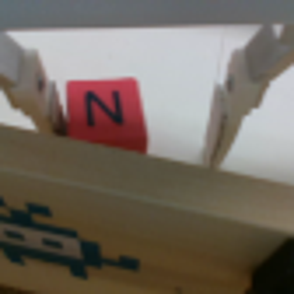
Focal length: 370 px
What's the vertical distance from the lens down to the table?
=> 16.2 cm.
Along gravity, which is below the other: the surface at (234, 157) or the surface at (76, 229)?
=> The surface at (234, 157).
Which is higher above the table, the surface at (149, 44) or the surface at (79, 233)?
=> The surface at (79, 233).
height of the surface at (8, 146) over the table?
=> 6.7 cm.
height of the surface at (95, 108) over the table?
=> 3.4 cm.
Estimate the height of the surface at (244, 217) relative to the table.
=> 6.6 cm.
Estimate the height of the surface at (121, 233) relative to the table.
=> 3.8 cm.
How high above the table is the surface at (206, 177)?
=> 6.7 cm.
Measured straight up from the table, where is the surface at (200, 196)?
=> 6.7 cm.
